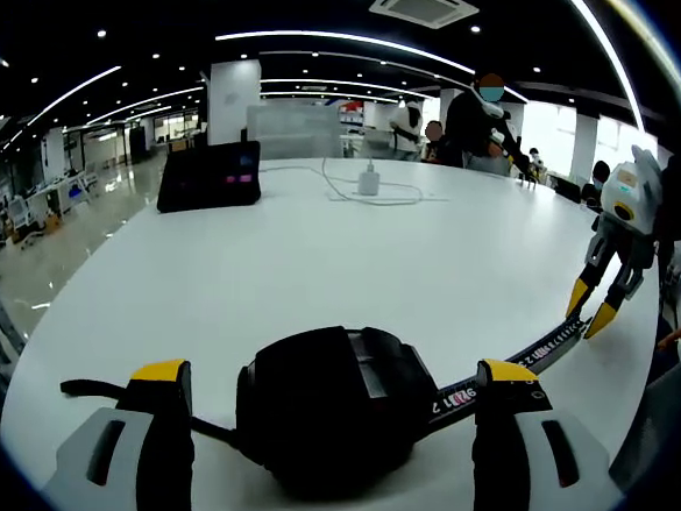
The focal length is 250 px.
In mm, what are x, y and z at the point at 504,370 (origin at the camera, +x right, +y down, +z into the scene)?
(77, 55, 87)

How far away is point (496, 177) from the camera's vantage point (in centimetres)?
117.5

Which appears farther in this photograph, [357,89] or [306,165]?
[357,89]

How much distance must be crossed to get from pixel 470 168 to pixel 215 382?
1616 millimetres

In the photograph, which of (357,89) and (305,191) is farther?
(357,89)

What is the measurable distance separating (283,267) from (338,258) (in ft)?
0.23

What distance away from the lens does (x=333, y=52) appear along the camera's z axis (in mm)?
3754

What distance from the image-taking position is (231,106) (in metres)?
4.04

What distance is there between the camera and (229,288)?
24.7 centimetres

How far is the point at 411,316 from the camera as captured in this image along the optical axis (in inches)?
8.93

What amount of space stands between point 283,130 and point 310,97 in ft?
17.80

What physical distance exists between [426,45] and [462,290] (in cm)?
520.5

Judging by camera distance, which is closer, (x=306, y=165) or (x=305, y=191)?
(x=305, y=191)

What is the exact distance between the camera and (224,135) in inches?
168.42

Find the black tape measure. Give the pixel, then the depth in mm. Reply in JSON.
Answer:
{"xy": [331, 403], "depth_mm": 66}

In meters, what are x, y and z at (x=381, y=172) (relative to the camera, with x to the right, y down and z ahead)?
(0.147, -0.297, 0.845)

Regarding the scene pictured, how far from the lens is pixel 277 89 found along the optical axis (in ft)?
16.83

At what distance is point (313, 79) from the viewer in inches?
197.86
